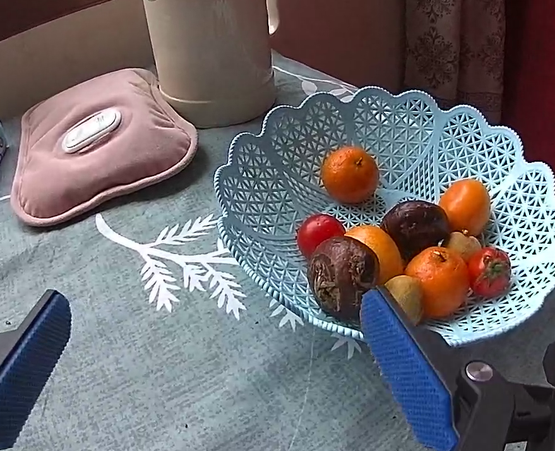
Operator: Estimate the extra distance from the camera to the spot at pixel (425, 30) compared with the spot at pixel (441, 408). Reply in plain English.
Robot: Roughly 70.1 cm.
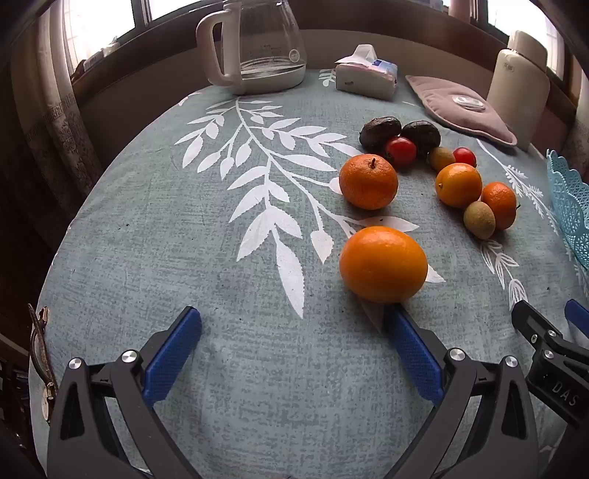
Operator: Estimate the extra distance from the camera to the spot at pixel (224, 175) compared with the spot at pixel (175, 251). Reply in plain English.
Robot: Roughly 4.1 cm.
